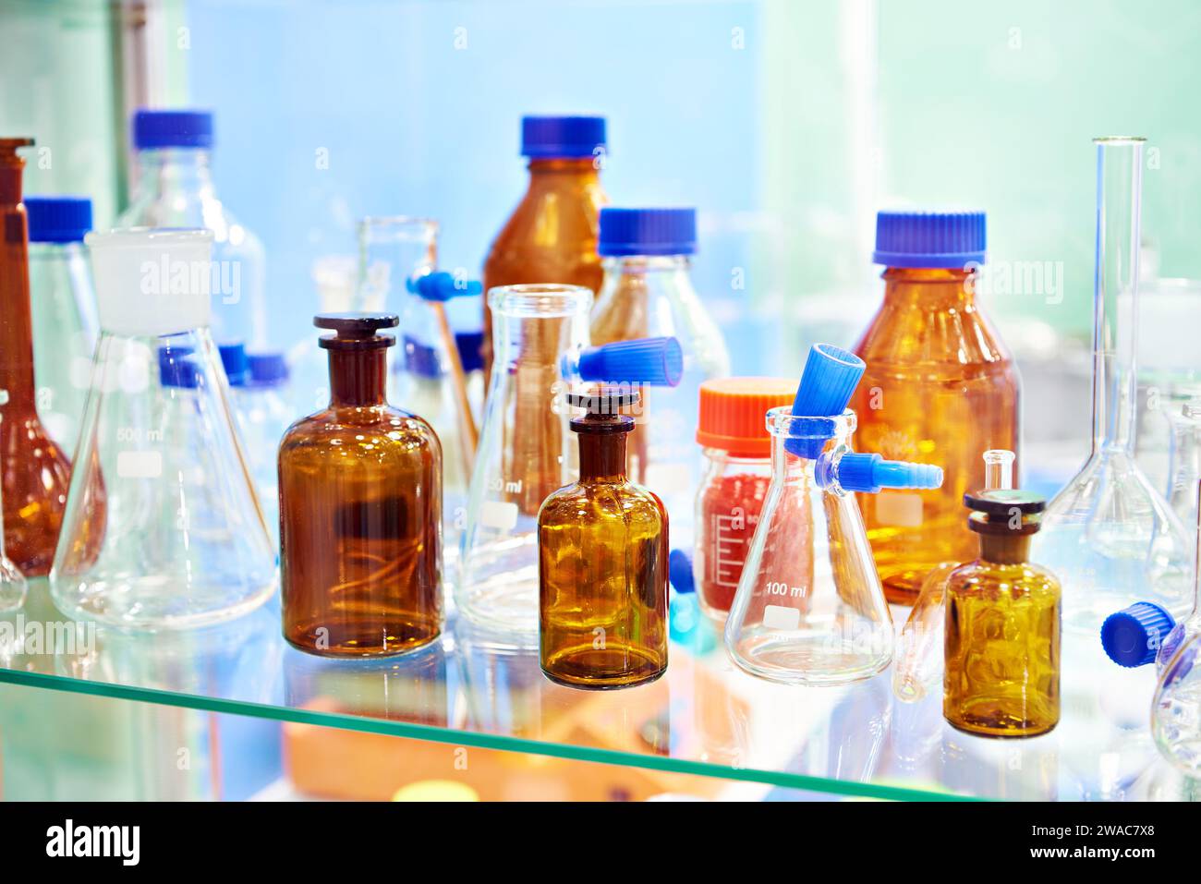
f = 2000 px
**Question:** width check, the tall amber bottle at column 929, row 392 vs 0.1 m: is it wider
Answer in JSON.
**Answer:** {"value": false}

**Question:** How long is the tall amber bottle at column 929, row 392 at its longest point (metres)? Answer in JSON.
**Answer:** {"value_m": 0.169}

**Question:** how long is the thing, the conical flask at column 159, row 452
Report lengths in metres. Answer in JSON.
**Answer:** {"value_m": 0.175}

**Question:** I need the actual distance from the conical flask at column 159, row 452 to the tall amber bottle at column 929, row 392, not the on-screen one. Report lengths in metres. Answer in JSON.
**Answer:** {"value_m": 0.341}

